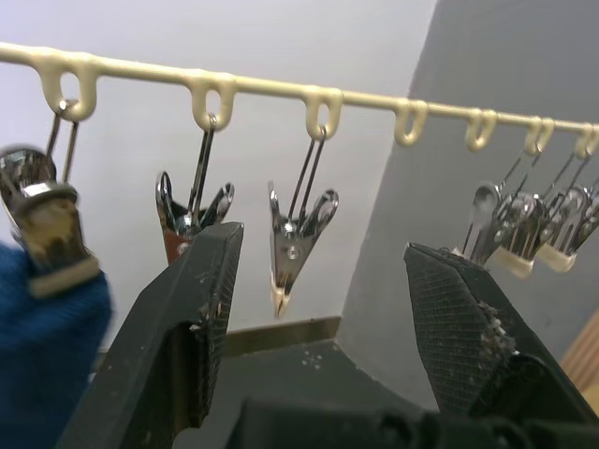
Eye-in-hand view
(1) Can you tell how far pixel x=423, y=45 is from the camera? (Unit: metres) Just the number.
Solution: 0.868
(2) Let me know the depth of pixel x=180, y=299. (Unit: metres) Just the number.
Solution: 0.067
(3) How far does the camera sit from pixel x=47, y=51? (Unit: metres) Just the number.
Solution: 0.143
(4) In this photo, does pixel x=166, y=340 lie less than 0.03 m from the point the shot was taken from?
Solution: no
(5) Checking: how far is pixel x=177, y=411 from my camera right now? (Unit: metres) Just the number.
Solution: 0.067
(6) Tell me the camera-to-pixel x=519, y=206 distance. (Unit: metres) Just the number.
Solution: 0.247
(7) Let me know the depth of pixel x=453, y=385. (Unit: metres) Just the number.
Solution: 0.074
